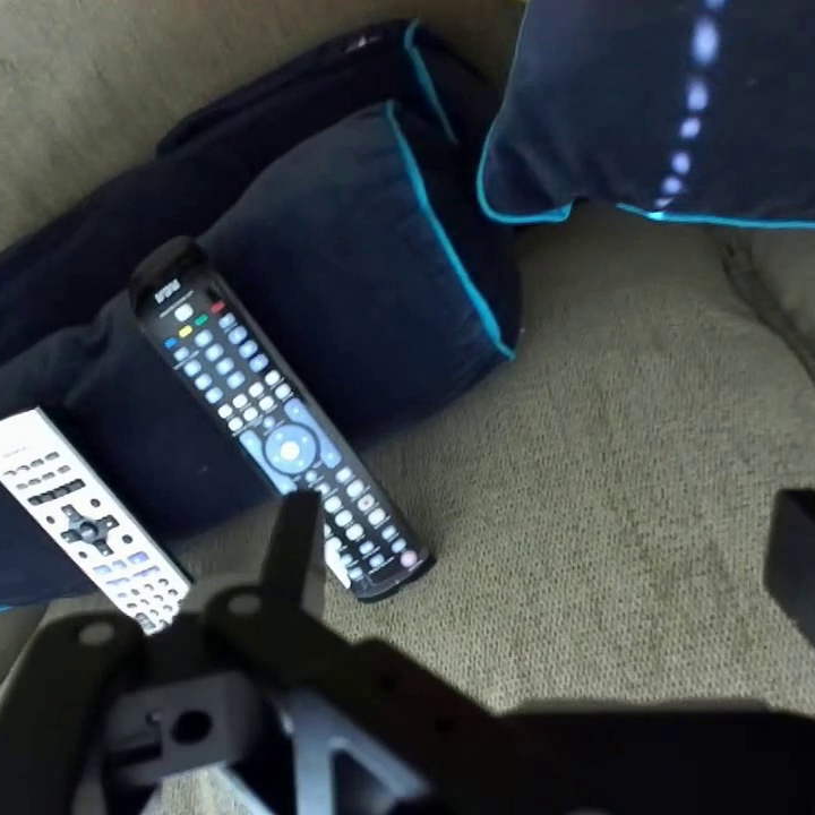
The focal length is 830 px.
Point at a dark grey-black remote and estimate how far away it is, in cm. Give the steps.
Position in the image: (276, 420)
Opposite edges: (147, 259), (396, 589)
Apparent size = sqrt((396 - 147)^2 + (589 - 259)^2) = 413 px
Physical size: about 20.9 cm
Depth = focal length * physical size / apparent size = 830 * 20.9 / 413 = 42.0 cm
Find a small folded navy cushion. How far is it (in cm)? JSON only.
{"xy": [378, 306], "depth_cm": 41.0}
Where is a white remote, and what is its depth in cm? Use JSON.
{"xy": [78, 522], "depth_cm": 43.8}
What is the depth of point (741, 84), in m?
0.330
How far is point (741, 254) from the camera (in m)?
0.557
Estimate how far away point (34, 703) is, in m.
0.094
